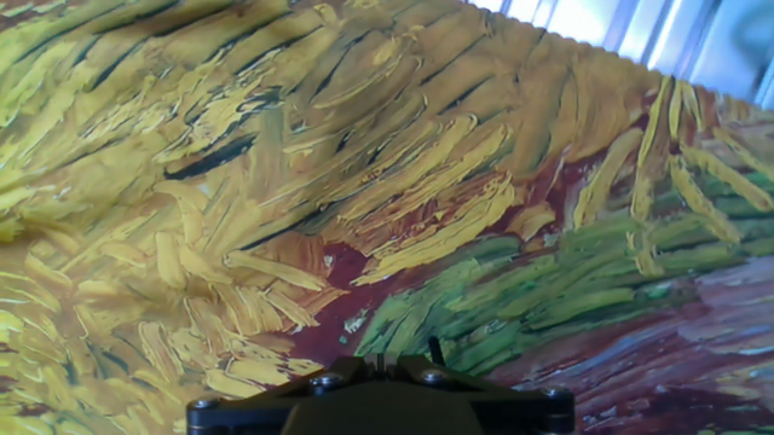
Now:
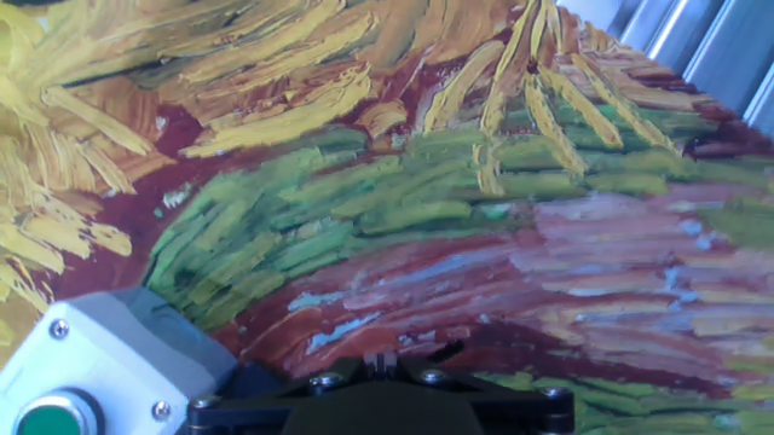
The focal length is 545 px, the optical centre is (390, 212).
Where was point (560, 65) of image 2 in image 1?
[702, 141]
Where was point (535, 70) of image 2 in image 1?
[677, 151]
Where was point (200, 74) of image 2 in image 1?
[354, 211]
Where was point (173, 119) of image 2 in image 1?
[339, 255]
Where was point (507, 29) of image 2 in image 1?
[643, 115]
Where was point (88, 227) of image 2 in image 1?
[285, 362]
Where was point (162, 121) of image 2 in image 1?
[330, 259]
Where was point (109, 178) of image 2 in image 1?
[293, 316]
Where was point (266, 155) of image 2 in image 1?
[428, 273]
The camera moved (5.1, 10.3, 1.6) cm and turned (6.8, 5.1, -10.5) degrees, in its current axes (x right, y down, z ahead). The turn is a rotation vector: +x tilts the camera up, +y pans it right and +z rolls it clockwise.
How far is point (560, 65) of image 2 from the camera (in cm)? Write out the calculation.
In image 1: (702, 141)
Lens distortion: small
Corrected for the turn = (702, 141) rotated by (-6.8, -5.1, 10.5) degrees = (642, 258)
Shift in y = 258 − 65 = 193 px
Pixels from centre = 258 − 212 = 46 px
Depth = (focal length × move down − pixels from centre × move ahead) / shift = (545 × 10.3 − 46 × 1.6) / 193 = (5613.5 − 73.6) / 193 = 5539.9 / 193 = 28.7 cm
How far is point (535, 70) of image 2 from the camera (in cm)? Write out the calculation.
In image 1: (677, 151)
Lens distortion: small
Corrected for the turn = (677, 151) rotated by (-6.8, -5.1, 10.5) degrees = (618, 263)
Shift in y = 263 − 70 = 193 px
Pixels from centre = 263 − 212 = 51 px
Depth = (focal length × move down − pixels from centre × move ahead) / shift = (545 × 10.3 − 51 × 1.6) / 193 = (5613.5 − 81.6) / 193 = 5531.9 / 193 = 28.7 cm
